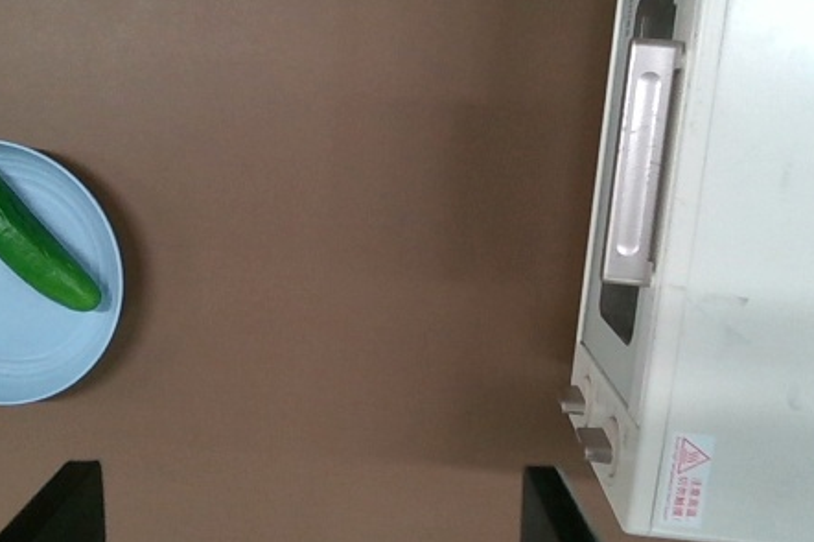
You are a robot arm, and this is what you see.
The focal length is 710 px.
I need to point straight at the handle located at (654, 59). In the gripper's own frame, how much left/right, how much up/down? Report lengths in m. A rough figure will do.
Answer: right 0.16 meters / up 0.11 meters
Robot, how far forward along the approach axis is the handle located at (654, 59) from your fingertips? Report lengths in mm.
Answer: 238 millimeters
